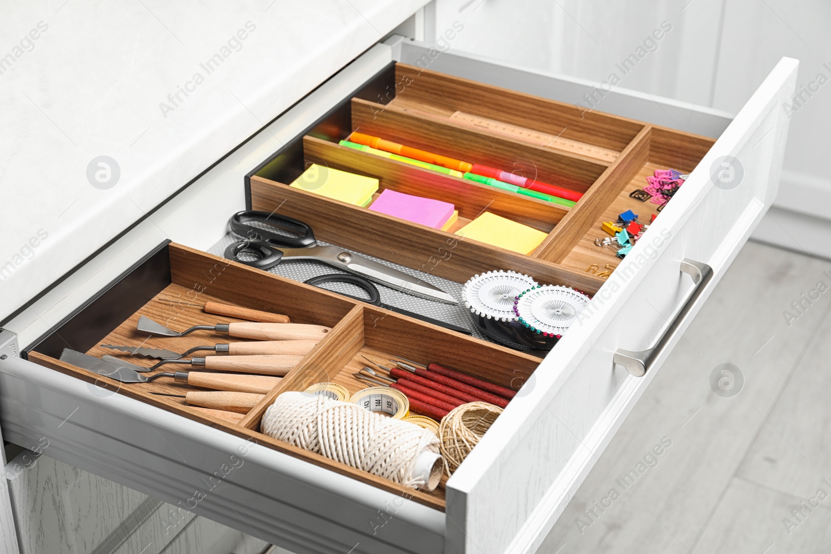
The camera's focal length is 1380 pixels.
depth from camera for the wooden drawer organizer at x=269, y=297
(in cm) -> 116.1 centimetres
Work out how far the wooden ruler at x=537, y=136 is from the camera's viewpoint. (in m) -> 1.390 metres
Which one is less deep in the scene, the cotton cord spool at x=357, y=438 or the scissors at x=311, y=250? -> the cotton cord spool
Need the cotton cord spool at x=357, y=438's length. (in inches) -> 5.2 inches
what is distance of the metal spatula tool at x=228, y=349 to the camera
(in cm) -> 110.9 centimetres
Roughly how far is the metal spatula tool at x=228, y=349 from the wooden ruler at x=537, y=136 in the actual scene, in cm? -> 43.9 centimetres
